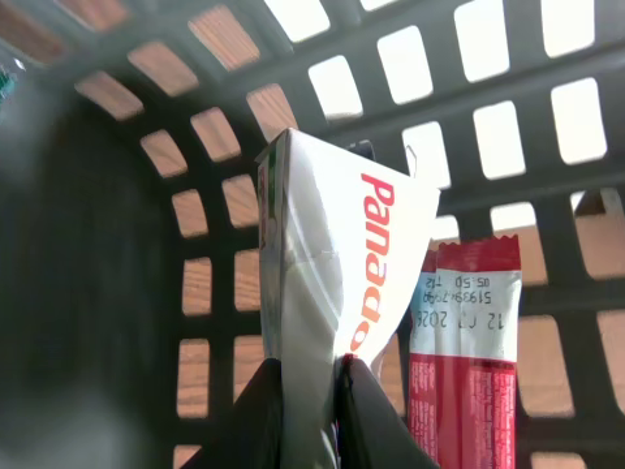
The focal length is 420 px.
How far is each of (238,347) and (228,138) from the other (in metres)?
0.076

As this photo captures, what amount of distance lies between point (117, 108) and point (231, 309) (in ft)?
0.266

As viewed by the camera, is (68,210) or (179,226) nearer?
(68,210)

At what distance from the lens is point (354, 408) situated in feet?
0.231

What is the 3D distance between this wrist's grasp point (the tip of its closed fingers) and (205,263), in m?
0.084

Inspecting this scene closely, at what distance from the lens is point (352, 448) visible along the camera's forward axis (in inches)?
2.49

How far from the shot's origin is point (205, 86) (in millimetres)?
140

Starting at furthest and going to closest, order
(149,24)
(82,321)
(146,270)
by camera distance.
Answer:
(146,270) > (82,321) > (149,24)

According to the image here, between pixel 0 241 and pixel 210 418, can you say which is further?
pixel 210 418

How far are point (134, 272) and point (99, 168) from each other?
4.0 centimetres

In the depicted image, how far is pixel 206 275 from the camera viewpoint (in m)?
0.164

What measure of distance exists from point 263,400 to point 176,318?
0.325 feet

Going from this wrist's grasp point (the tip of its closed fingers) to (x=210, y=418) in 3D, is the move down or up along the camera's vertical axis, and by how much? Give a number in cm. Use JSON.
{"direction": "down", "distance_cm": 3.2}

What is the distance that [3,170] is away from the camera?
0.125m

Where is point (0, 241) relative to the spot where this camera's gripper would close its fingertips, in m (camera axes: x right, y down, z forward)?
(-0.089, -0.032, 0.026)

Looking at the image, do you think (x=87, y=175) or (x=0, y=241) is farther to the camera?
(x=87, y=175)

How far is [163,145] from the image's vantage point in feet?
0.522

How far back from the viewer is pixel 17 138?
0.128m

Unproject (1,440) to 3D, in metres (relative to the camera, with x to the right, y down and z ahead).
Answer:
(-0.084, 0.056, 0.112)

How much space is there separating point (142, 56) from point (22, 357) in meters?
0.096

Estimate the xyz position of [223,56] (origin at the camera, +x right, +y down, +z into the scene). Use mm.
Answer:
(-28, -55, 130)

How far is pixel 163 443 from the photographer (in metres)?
0.150

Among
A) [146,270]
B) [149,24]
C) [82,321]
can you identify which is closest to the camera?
[149,24]

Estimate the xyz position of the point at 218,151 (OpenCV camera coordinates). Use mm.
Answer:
(-36, -31, 160)

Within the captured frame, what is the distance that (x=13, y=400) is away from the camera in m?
0.116
